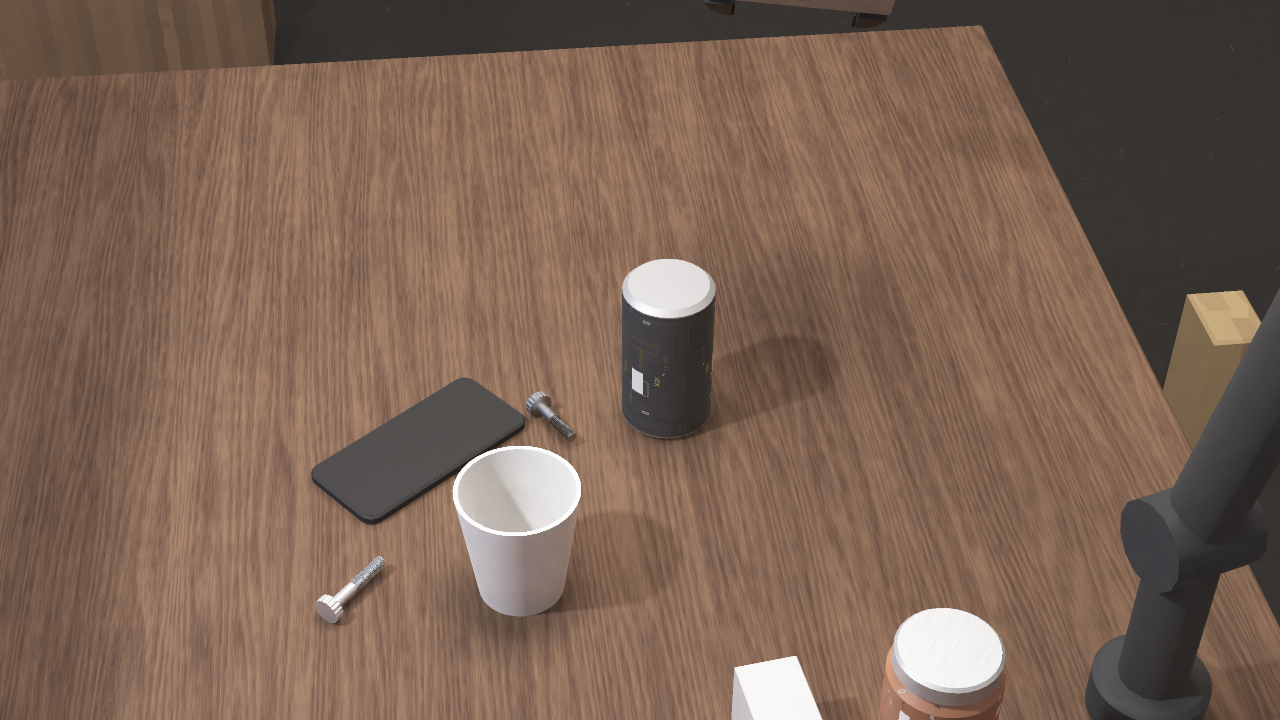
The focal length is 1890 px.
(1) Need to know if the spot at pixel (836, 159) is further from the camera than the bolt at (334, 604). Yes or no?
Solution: yes
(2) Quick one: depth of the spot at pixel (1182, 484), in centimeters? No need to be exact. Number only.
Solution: 106
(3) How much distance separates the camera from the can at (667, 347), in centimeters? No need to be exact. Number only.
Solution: 133
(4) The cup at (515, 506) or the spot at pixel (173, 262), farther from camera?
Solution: spot at pixel (173, 262)
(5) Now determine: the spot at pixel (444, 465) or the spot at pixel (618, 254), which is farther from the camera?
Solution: spot at pixel (618, 254)
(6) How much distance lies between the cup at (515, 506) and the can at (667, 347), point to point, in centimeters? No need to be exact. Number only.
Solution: 16
